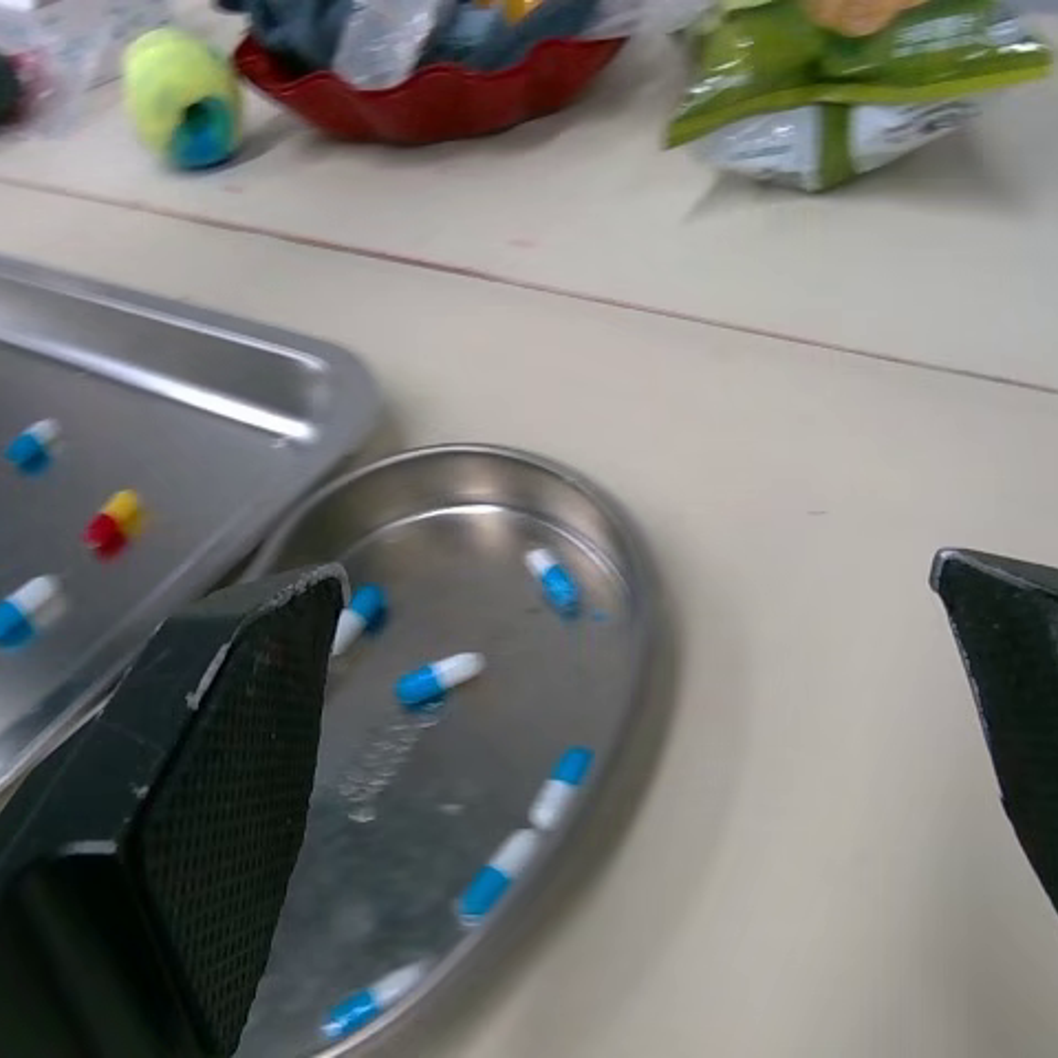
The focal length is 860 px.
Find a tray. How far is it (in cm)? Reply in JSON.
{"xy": [210, 413], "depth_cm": 31.8}
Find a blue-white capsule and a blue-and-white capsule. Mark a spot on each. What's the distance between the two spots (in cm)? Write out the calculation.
Blue-white capsule: pixel (552, 803), depth ≈ 18.7 cm
Blue-and-white capsule: pixel (563, 594), depth ≈ 22.8 cm
Difference across the image ≈ 4.3 cm
Depth difference = 22.8 − 18.7 = 4.1 cm
Straight-line distance = √(difference across the image² + depth difference²) = √(4.3² + 4.1²) = 5.9 cm
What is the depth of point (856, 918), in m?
0.16
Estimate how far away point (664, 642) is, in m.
0.21
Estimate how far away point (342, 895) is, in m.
0.18
